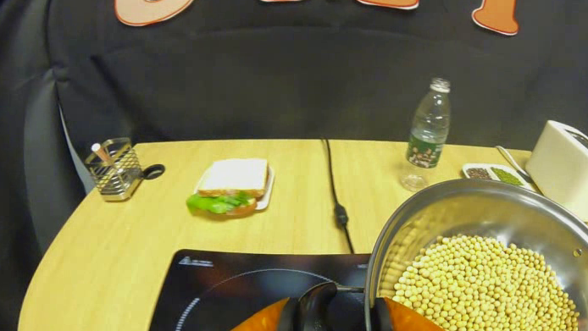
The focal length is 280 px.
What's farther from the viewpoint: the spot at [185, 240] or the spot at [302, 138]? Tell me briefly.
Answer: Probably the spot at [302, 138].
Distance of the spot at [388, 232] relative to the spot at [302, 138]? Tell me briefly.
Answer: It comes to 574 millimeters.
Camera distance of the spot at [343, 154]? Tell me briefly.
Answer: Maybe 616 millimeters.
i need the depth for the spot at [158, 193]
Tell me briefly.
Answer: Close to 507 millimeters.
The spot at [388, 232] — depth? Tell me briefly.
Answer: Its depth is about 165 millimeters.
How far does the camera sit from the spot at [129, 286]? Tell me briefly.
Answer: It's about 307 millimeters away.
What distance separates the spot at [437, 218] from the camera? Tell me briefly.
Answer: 209 millimeters from the camera.
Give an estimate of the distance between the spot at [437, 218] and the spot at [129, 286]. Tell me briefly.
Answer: approx 413 millimeters
